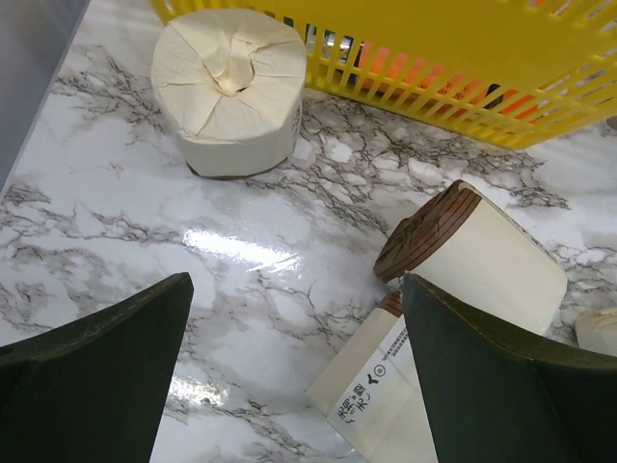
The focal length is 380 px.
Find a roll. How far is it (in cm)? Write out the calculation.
Position in the image: (229, 67)
Edge pixels: (154, 93), (301, 93)
Span in pixels = 301 - 154 = 147 px
Physical span: about 10.4 cm
Distance = focal length * physical span / span in pixels = 380 * 10.4 / 147 = 26.9 cm
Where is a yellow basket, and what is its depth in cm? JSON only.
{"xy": [504, 72], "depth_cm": 27.6}
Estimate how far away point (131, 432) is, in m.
0.102
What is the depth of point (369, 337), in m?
0.281
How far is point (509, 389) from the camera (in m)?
0.070
